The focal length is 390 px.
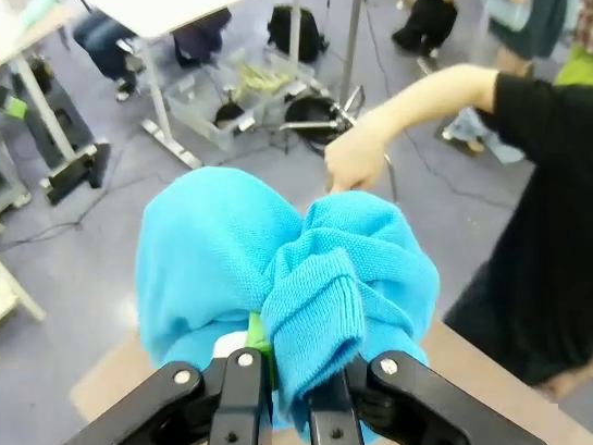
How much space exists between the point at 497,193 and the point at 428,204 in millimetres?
457

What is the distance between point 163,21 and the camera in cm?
127.7

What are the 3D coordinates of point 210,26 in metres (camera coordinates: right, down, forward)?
(-0.538, -1.226, 2.239)

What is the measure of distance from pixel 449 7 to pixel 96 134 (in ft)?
8.042

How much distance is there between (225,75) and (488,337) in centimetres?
199.3

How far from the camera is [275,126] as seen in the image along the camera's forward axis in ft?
7.201

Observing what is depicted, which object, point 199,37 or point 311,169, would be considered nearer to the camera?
point 311,169

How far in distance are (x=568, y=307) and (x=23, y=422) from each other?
1.946 m

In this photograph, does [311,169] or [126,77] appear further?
[126,77]

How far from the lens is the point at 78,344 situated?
1.488 metres

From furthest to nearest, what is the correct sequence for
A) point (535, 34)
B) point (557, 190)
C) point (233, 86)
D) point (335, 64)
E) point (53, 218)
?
point (335, 64) → point (233, 86) → point (53, 218) → point (535, 34) → point (557, 190)

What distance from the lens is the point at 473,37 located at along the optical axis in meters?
2.880

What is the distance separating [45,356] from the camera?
1441mm

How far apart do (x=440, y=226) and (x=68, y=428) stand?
1.942 meters

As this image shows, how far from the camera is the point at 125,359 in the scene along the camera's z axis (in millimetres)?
669

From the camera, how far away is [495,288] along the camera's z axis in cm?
77.2

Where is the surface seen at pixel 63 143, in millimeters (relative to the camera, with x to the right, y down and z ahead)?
(-1252, -428, 1851)

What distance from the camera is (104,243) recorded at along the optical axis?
1761 millimetres

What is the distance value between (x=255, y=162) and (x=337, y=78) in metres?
0.906

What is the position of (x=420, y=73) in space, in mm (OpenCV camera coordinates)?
(865, -1040, 2545)

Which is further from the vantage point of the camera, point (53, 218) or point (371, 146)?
point (53, 218)

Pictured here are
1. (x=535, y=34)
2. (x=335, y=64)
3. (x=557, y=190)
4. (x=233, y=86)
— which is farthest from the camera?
(x=335, y=64)

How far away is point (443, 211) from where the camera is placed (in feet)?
6.322
